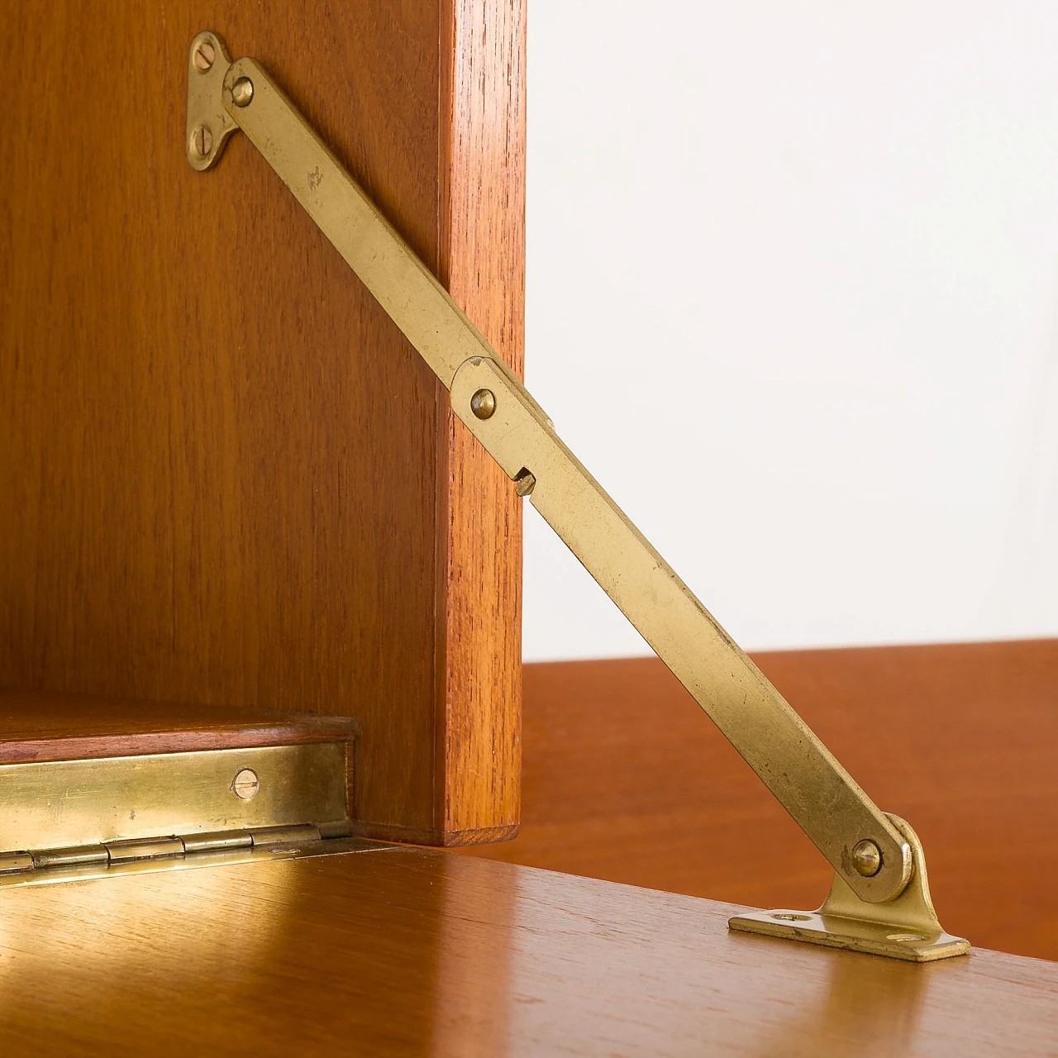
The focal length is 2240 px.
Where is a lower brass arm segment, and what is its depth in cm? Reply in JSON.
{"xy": [684, 634], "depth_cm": 48.0}
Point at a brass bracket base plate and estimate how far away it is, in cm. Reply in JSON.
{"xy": [850, 934], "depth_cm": 44.8}
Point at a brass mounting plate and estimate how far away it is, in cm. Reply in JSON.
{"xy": [868, 921], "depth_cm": 45.4}
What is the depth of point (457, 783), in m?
0.555
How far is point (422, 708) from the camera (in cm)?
55.9
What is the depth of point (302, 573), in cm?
59.7
